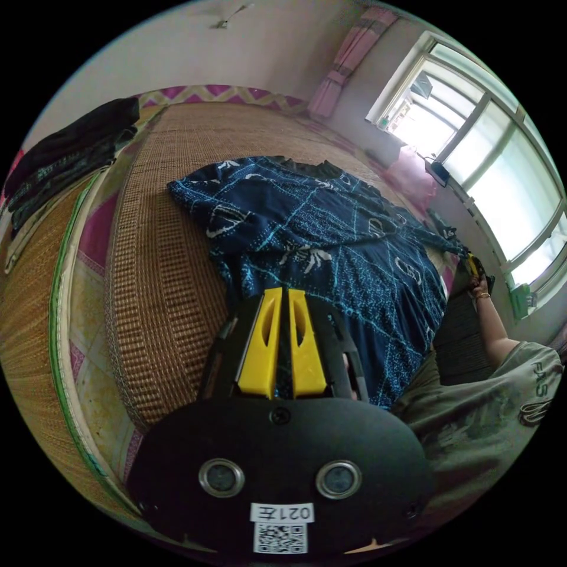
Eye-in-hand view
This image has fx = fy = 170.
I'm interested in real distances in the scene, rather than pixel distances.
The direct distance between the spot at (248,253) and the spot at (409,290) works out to 37.6 cm.
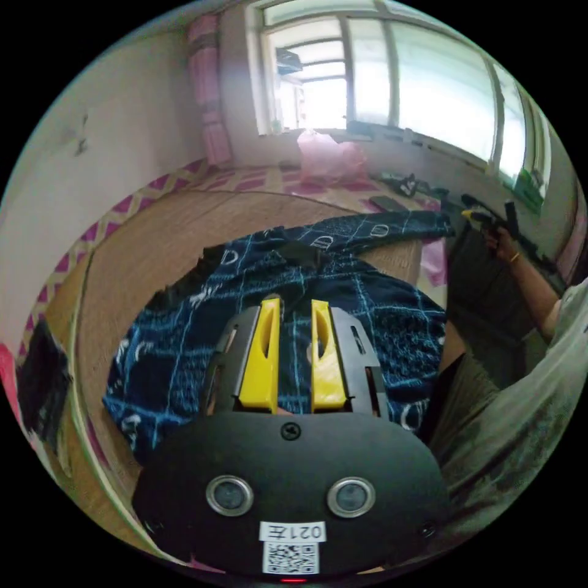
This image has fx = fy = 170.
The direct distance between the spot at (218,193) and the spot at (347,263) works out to 115.9 cm.
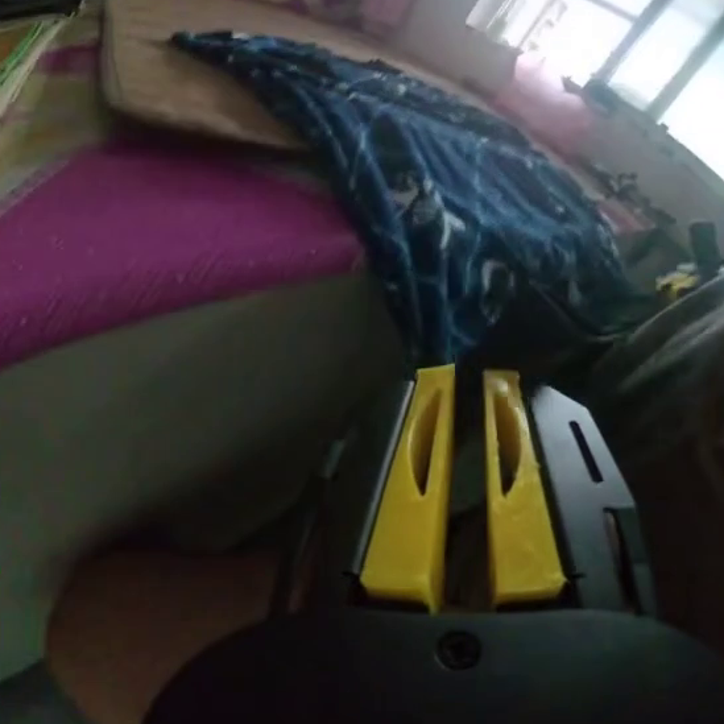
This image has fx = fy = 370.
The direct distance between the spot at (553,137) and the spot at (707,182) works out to 87.2 cm.
